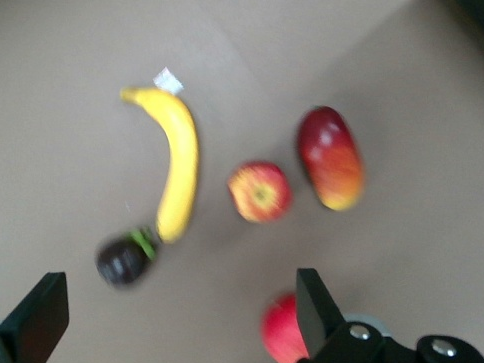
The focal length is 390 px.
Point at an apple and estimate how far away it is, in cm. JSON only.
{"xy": [258, 185], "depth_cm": 42.7}
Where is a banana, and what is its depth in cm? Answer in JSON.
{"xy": [162, 105], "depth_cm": 45.6}
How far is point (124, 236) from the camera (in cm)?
47.4
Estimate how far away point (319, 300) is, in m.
0.123
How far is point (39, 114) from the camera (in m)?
0.483
